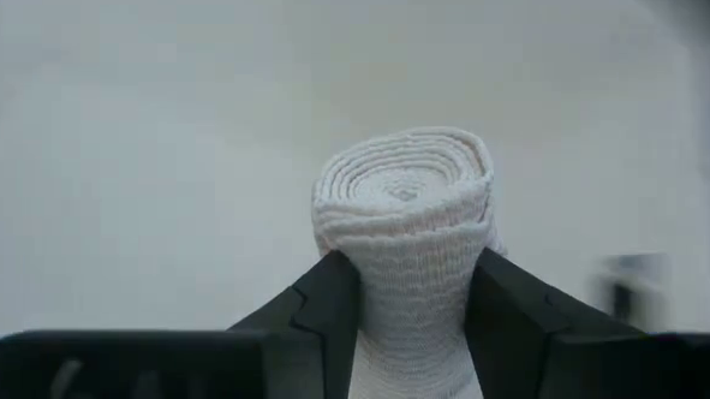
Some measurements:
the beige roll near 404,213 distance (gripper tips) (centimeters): 3
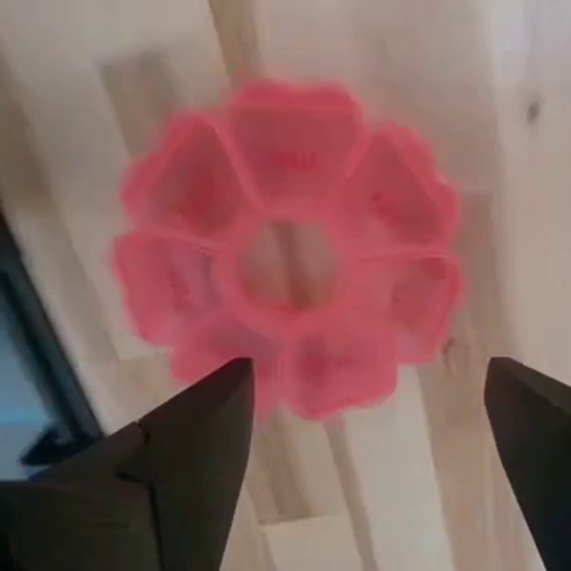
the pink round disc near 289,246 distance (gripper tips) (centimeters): 10
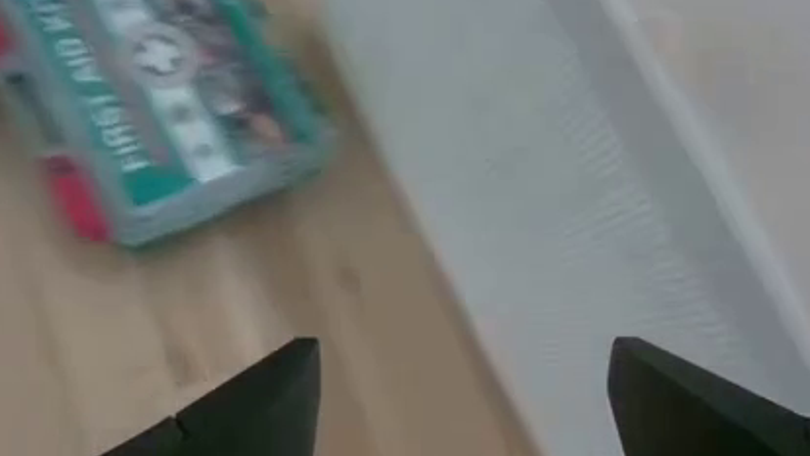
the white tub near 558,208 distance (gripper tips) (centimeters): 15
